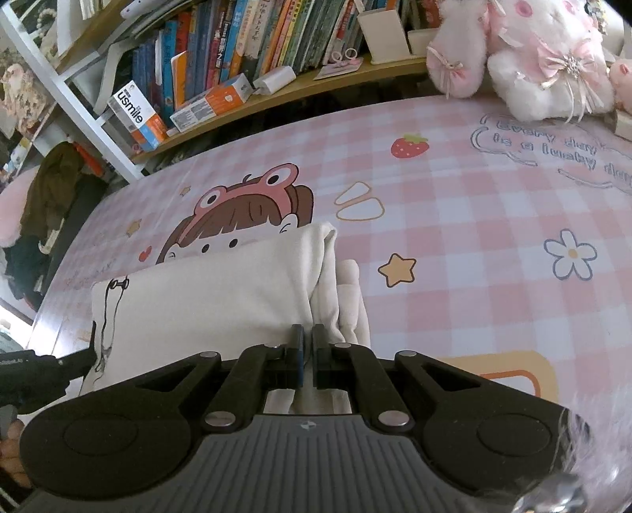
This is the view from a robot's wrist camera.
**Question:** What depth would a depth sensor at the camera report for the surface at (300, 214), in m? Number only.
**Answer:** 0.258

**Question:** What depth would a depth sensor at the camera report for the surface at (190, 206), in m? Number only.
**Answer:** 0.357

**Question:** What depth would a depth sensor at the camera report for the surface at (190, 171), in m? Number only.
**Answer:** 0.429

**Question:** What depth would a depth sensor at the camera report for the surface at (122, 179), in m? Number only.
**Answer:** 0.643

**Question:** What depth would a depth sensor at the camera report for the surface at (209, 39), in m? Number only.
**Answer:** 0.350

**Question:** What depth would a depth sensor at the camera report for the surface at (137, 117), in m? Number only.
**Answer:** 0.431

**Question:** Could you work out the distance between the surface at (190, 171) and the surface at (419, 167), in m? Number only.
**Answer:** 0.349

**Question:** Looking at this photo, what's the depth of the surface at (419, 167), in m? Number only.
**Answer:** 0.234

